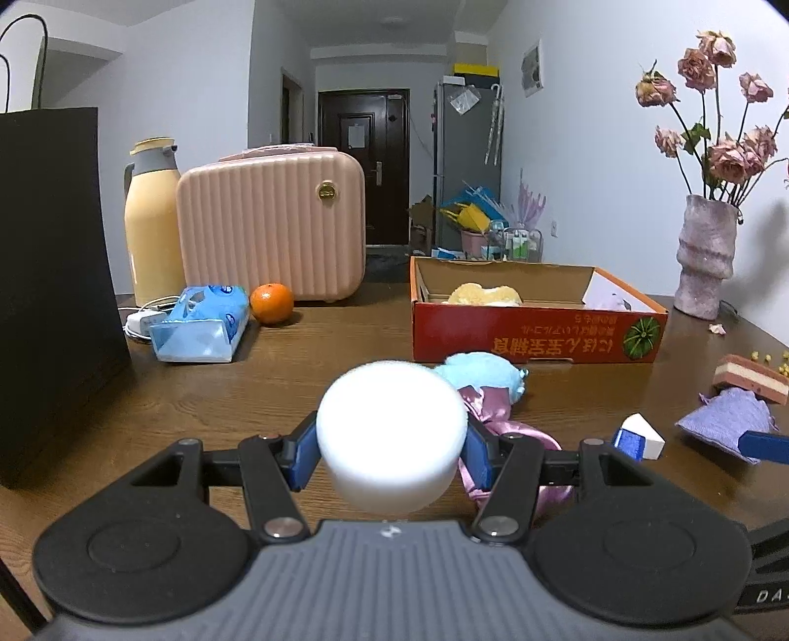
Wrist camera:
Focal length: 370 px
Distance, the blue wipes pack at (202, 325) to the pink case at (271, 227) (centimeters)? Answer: 20.6 centimetres.
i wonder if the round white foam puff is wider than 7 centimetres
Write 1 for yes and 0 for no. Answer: 0
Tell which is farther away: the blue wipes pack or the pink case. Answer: The pink case.
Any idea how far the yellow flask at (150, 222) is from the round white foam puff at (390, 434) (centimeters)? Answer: 61.7 centimetres.
